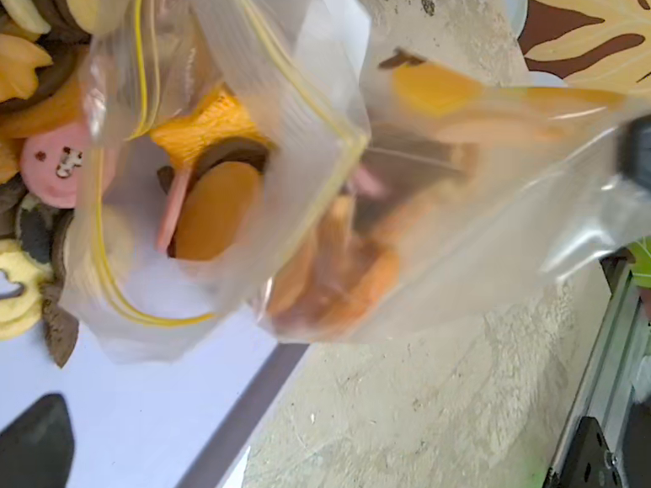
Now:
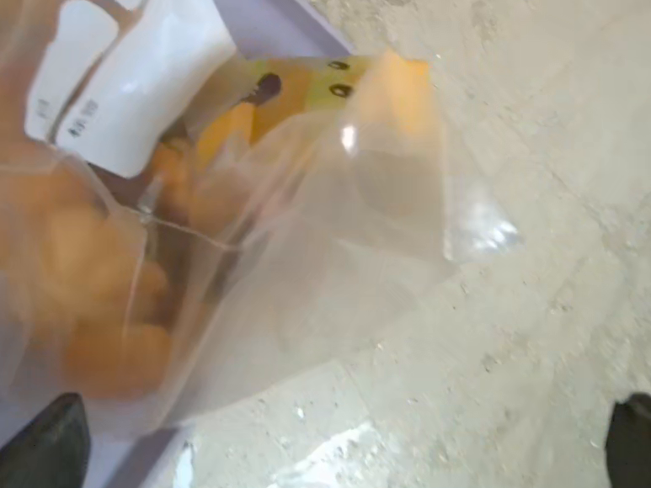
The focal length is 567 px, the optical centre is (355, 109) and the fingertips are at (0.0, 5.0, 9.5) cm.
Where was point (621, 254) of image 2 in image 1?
[494, 344]
